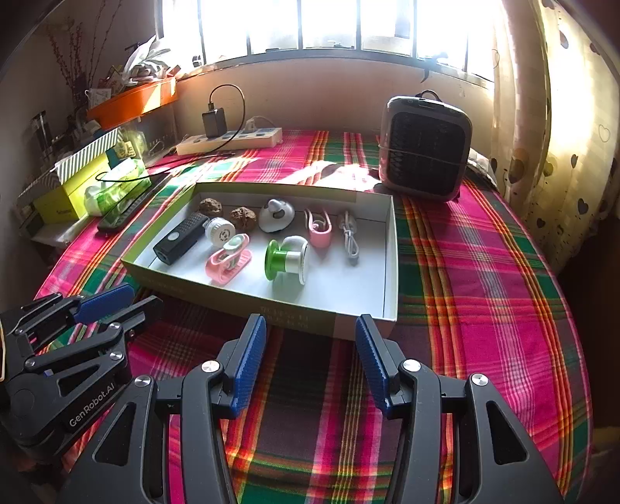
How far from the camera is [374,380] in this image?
82 mm

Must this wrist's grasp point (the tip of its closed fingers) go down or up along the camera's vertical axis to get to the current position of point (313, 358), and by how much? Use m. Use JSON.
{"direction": "down", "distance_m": 0.032}

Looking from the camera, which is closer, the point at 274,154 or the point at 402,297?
the point at 402,297

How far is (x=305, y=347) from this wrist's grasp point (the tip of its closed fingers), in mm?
41

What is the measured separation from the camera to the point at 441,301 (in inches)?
7.14

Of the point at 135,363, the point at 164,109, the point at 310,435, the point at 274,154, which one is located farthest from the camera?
the point at 164,109

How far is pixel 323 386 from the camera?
14.1 centimetres

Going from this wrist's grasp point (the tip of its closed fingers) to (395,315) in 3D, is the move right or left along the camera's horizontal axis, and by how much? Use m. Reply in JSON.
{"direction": "right", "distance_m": 0.052}

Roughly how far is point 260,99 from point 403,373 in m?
0.654

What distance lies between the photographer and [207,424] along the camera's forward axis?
1.93 inches

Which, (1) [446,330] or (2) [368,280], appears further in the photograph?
(2) [368,280]

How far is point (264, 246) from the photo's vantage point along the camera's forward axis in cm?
23.3

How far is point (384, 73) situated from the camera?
1.362 ft

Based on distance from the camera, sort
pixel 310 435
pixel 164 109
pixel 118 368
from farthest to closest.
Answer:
pixel 164 109 > pixel 310 435 > pixel 118 368

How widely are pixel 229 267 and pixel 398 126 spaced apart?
246mm

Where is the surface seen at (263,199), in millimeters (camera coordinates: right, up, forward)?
(-52, 71, 268)

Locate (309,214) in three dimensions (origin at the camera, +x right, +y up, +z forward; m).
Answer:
(0.001, 0.046, 0.240)

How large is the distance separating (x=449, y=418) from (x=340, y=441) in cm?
7.6

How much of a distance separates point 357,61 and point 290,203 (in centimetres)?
45.0

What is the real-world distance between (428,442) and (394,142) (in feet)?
0.968

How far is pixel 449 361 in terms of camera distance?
144 mm

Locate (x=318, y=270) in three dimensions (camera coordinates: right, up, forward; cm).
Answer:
(0.9, -0.9, 20.9)

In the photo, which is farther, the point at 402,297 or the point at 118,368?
the point at 402,297

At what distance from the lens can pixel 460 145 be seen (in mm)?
217

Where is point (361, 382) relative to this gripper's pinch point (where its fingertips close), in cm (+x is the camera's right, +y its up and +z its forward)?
(3.4, -4.5, 1.2)

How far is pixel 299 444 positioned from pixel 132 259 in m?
0.217

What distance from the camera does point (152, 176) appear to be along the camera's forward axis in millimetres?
382
